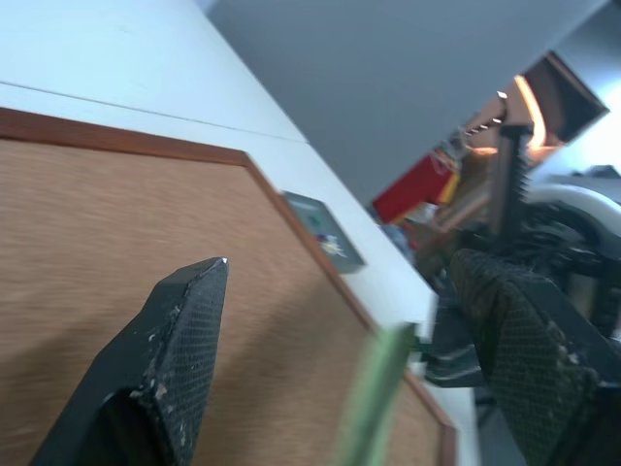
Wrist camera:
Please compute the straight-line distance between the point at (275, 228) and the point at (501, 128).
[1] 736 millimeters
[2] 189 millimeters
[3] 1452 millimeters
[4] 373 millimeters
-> [2]
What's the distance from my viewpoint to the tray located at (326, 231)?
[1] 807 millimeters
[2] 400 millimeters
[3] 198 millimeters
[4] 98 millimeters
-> [2]
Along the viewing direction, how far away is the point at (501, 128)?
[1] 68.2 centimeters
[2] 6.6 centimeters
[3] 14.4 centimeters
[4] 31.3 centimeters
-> [3]
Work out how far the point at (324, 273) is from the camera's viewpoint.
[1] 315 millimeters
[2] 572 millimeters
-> [1]
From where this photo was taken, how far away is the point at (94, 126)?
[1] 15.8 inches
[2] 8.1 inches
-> [2]
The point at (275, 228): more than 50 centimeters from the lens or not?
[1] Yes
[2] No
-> [2]
